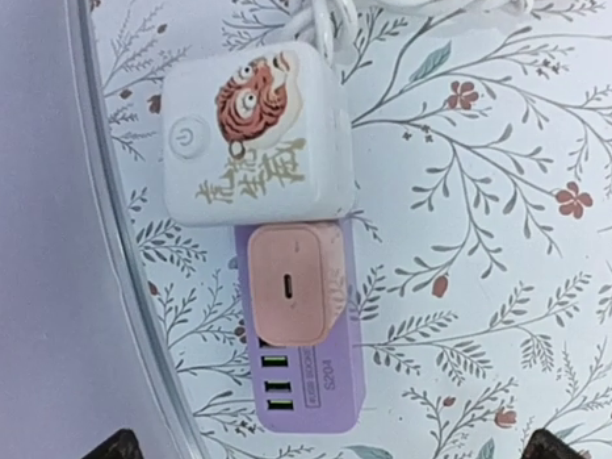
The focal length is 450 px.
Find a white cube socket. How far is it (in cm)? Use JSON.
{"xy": [258, 136], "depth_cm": 13.2}
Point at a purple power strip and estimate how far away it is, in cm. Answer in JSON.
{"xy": [310, 389], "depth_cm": 19.4}
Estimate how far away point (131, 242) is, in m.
0.251
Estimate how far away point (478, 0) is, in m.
0.186
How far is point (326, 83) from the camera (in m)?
0.137
